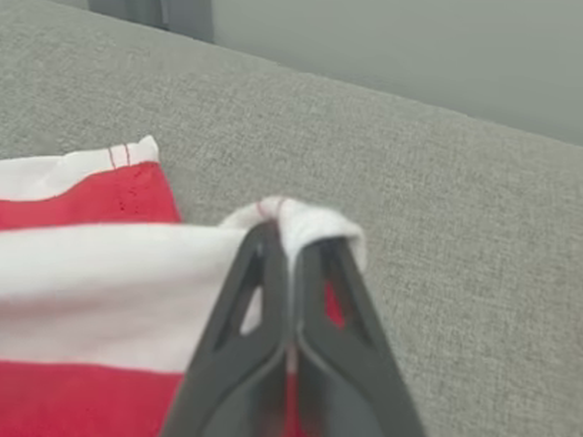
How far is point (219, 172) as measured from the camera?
26.2cm

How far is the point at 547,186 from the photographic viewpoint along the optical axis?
0.275 metres

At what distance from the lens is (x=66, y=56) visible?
0.302 meters

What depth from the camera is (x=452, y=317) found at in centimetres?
22.9

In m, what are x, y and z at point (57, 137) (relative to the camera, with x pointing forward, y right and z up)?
(0.267, -0.090, 0.031)

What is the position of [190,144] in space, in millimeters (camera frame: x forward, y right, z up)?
(270, -40, 29)

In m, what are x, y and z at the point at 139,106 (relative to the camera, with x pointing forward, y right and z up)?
(0.285, -0.063, 0.046)

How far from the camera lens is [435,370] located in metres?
0.216

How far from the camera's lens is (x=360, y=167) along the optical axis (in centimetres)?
27.2

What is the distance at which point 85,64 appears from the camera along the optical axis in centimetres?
30.0

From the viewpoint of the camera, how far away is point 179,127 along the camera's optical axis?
0.909 feet

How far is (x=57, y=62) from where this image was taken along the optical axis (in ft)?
0.985
